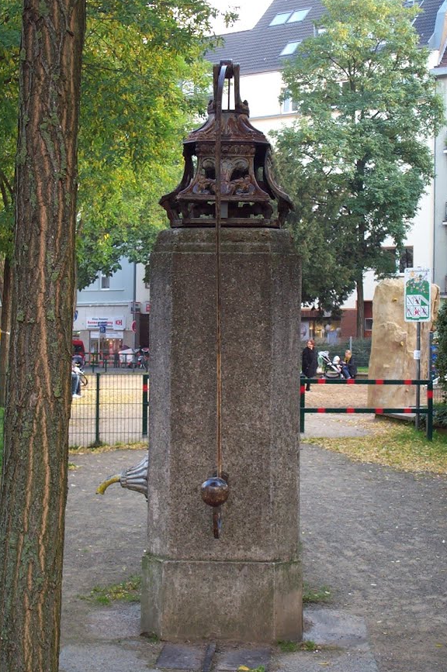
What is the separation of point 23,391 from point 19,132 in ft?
3.04

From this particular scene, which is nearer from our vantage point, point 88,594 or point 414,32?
point 88,594

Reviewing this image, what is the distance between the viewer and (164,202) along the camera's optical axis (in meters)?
6.23

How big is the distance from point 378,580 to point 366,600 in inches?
22.9

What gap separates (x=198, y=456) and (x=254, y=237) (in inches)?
55.2

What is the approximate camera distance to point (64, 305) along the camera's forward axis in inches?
135

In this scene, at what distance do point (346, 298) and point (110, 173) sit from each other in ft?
97.1

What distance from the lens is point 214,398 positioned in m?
5.90

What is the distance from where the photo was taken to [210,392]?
233 inches

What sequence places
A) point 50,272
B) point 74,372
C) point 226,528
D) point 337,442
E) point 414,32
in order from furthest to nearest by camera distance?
point 414,32 → point 74,372 → point 337,442 → point 226,528 → point 50,272

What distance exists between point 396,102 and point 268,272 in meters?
36.7

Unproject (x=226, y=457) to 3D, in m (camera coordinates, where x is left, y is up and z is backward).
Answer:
(-0.02, -0.75, -5.91)

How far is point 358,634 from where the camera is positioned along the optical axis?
6.15 m

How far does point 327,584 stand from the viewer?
24.2 feet

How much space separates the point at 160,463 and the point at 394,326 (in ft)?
52.3

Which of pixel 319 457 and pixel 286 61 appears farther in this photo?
pixel 286 61

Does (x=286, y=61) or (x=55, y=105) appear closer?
(x=55, y=105)

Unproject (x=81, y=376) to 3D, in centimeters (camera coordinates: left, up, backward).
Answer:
(382, -108, -2575)

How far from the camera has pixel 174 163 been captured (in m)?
26.3

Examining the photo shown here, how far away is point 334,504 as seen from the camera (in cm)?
1080

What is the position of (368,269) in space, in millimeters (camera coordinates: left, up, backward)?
(-6747, 3111, -44840)

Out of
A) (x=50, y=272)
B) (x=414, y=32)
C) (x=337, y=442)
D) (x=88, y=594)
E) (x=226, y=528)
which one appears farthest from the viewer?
(x=414, y=32)

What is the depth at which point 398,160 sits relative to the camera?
4247 cm
